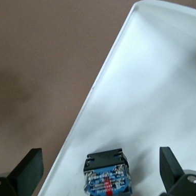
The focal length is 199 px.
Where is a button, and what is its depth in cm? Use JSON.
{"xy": [106, 176], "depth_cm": 17.1}
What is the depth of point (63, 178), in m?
0.205
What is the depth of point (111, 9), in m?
0.373
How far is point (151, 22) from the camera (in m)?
0.170
